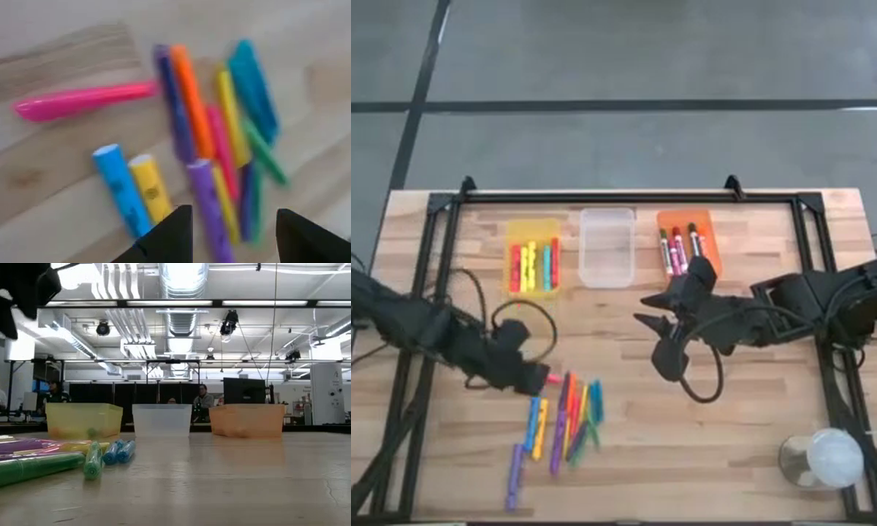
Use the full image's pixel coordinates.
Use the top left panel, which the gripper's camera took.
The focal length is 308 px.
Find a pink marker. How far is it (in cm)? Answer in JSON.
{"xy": [85, 98], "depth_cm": 18.7}
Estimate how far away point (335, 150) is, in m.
0.327
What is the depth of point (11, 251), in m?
0.194
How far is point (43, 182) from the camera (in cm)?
19.3
